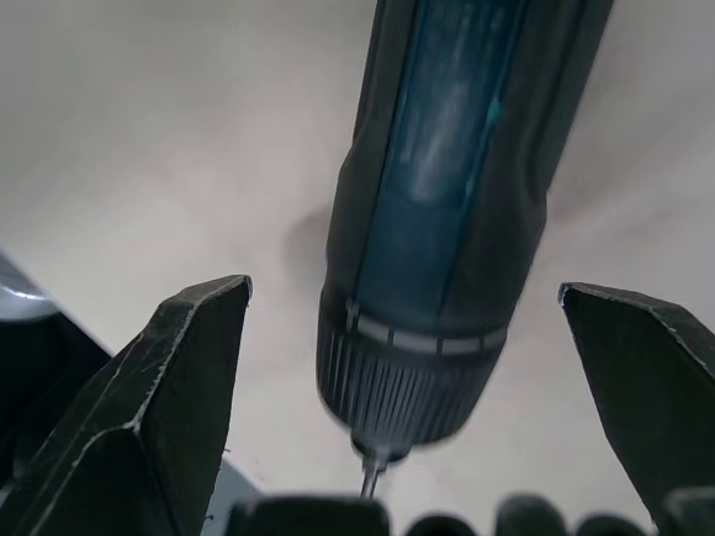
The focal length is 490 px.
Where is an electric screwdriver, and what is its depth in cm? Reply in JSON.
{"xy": [488, 30], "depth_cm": 6.5}
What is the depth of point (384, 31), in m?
0.072
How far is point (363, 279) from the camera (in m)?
0.084
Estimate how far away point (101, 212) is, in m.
0.124
